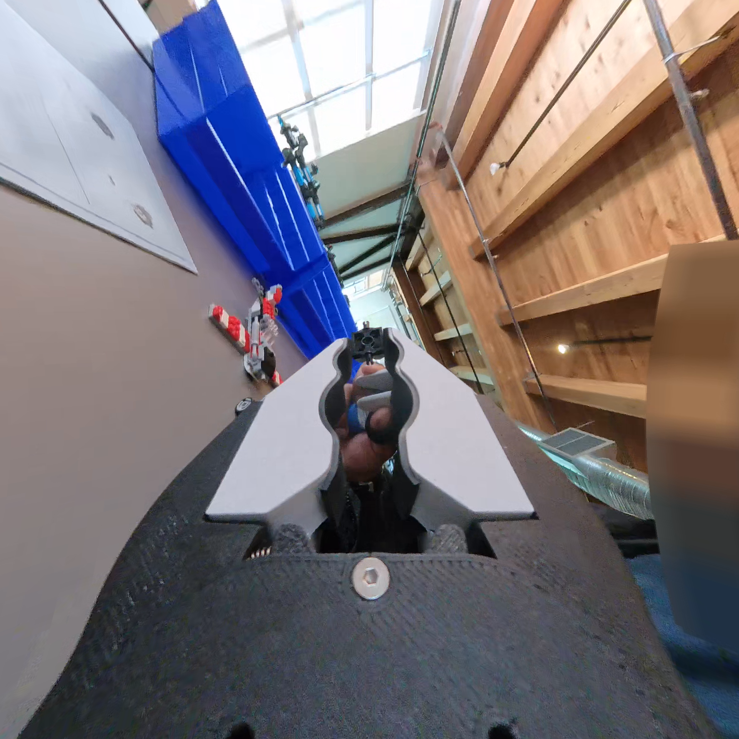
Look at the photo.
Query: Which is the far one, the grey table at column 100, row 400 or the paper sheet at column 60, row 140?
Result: The paper sheet.
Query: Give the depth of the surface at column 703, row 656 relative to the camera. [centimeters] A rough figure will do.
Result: Approximately 22 cm.
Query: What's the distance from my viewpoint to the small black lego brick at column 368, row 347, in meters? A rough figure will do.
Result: Approximately 0.15 m.
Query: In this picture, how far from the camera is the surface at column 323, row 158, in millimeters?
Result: Approximately 4123 mm.
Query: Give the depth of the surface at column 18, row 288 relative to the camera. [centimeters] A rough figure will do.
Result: Approximately 11 cm.
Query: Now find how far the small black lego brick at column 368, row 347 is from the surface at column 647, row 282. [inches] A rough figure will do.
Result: Approximately 127 in.
